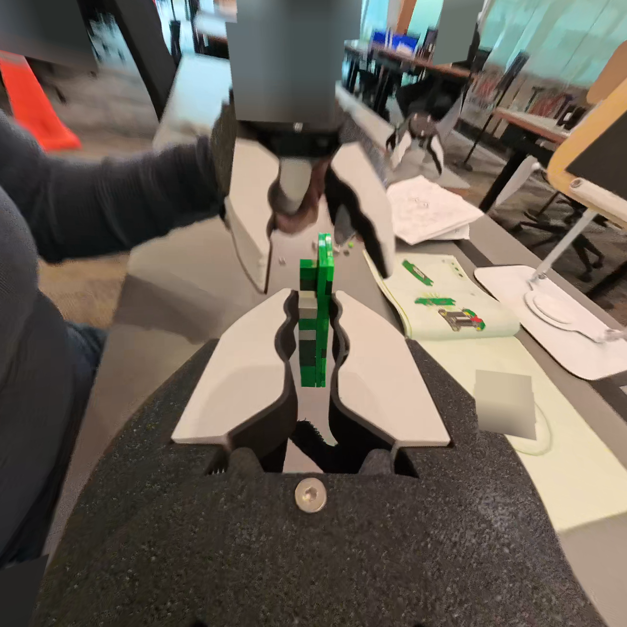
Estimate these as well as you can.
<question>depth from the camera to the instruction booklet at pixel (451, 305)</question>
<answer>37.8cm.</answer>
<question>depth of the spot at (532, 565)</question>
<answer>4.5cm.</answer>
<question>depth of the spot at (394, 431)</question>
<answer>6.4cm.</answer>
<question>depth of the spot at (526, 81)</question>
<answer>362.0cm.</answer>
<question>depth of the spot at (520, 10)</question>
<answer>356.9cm.</answer>
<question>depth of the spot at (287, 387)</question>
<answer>7.5cm.</answer>
